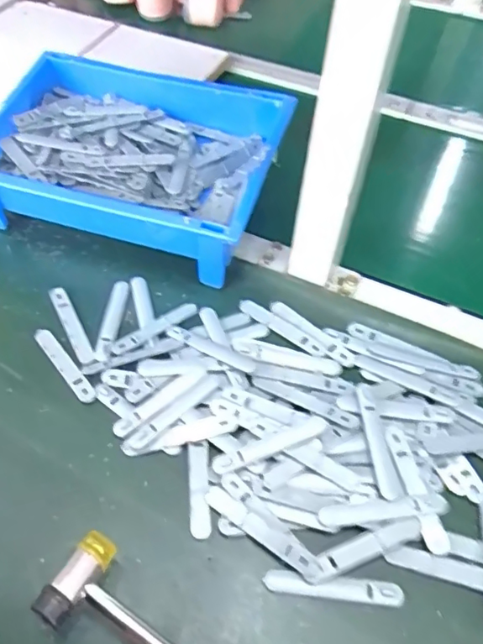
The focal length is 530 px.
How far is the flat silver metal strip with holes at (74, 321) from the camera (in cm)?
52.1
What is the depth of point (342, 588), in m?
0.374
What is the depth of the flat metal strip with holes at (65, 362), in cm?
49.4
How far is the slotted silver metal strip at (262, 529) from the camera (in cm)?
39.5
